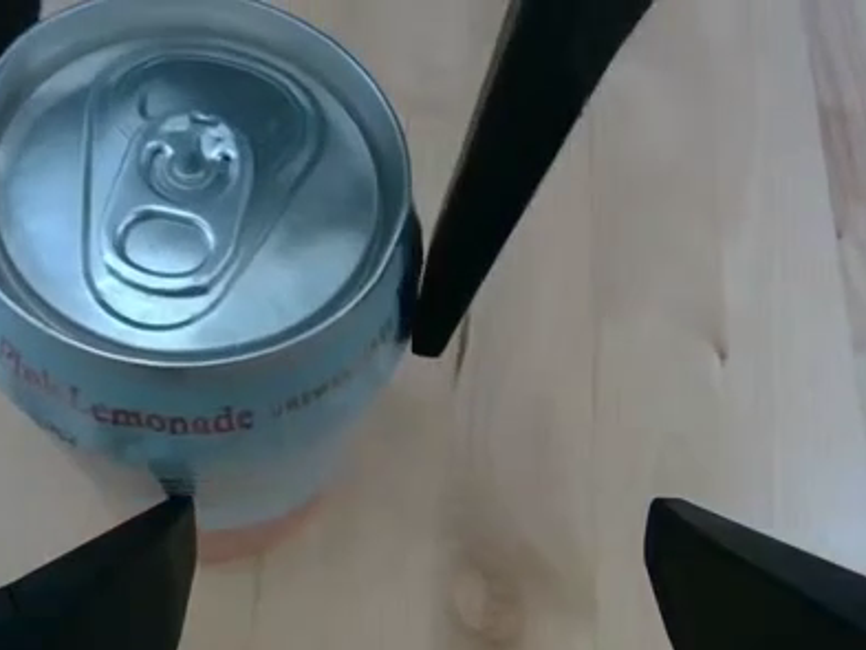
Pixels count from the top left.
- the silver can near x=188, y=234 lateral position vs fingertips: 3 cm to the left
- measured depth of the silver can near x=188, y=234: 9 cm
